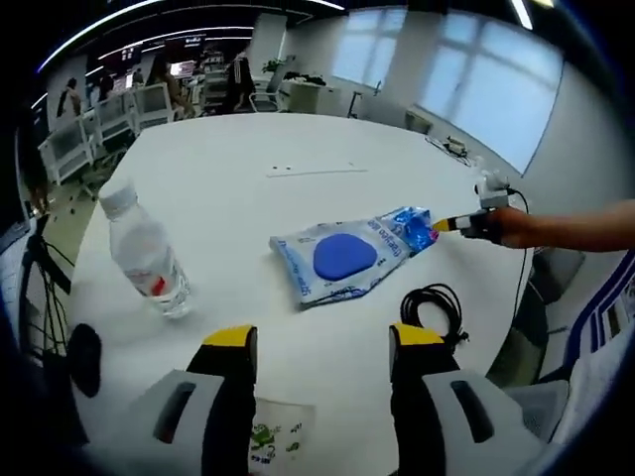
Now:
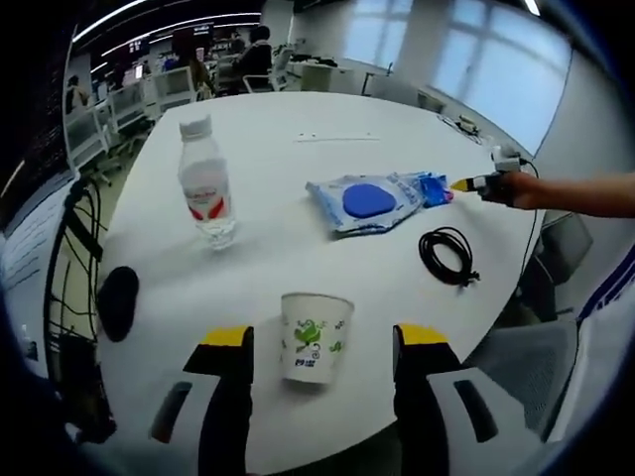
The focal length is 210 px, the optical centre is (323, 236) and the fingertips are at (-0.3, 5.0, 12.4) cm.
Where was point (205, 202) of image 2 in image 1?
[143, 282]
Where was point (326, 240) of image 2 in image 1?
[292, 310]
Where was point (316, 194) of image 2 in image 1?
[280, 253]
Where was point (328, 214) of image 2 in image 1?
[295, 279]
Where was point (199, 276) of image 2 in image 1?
[157, 344]
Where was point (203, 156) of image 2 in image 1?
[135, 227]
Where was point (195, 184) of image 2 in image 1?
[128, 265]
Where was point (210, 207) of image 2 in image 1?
[151, 286]
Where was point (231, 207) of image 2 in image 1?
[177, 281]
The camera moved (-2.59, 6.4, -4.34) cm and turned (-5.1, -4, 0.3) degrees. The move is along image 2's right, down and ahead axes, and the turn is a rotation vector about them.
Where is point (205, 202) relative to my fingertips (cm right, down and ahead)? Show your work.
Match in image 1: (143, 282)
Lens distortion: too large to triangulate
Depth by eye ≈ 19.1 cm
Right of the camera ≈ -12.2 cm
Down from the camera ≈ -3.5 cm
From the fingertips = (right, down, depth) − fingertips = (-12.2, -3.5, 19.1) − (-0.3, 5.0, 12.4) = (-11.9, -8.5, 6.7) cm
Between the fingers? no
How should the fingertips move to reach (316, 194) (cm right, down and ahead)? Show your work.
Match in image 1: (280, 253)
Lens distortion: small
Corrected for the turn = (280, 253) rotated by (5.1, 4, -0.3) degrees = (295, 234)
Shift in y = 234 − 194 = 40 px
Pixels from centre = 234 − 236 = -2 px
Depth = (focal length × move down − pixels from centre × move ahead) ÷ shift = (210 × 6.4 − (-2) × (-4.34)) ÷ 40 = (1344 − 8.68) ÷ 40 = 1335.32 ÷ 40 = 33.4 cm
Right of the camera = (x − centre x) × depth ÷ focal length = (316 − 323) × 33.4 ÷ 210 = -1.1 cm
Down from the camera = (y − centre y) × depth ÷ focal length = (194 − 236) × 33.4 ÷ 210 = -6.7 cm
From the fingertips = (right, down, depth) − fingertips = (-1.1, -6.7, 33.4) − (-0.3, 5.0, 12.4) = (-0.8, -11.7, 21.0) cm
Between the fingers? no
